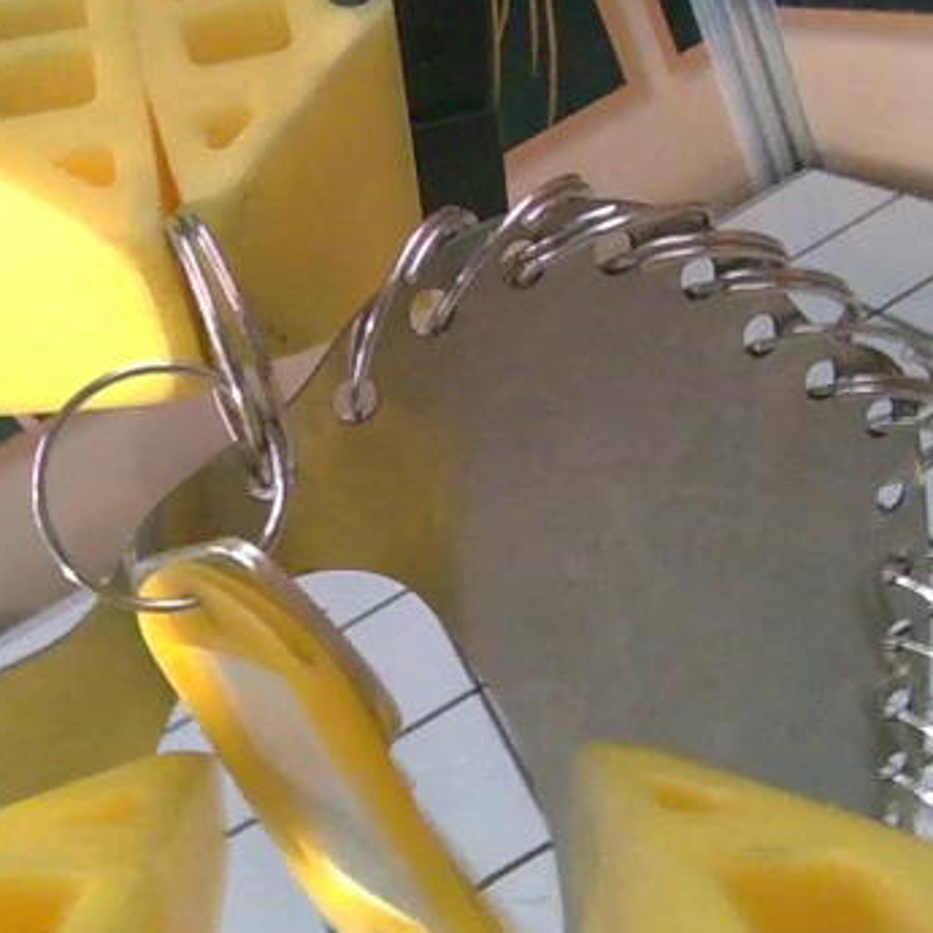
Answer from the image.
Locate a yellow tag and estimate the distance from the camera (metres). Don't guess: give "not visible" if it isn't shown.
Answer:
(320, 791), 0.089 m
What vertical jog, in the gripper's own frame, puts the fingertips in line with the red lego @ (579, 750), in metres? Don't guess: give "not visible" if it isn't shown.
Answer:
not visible
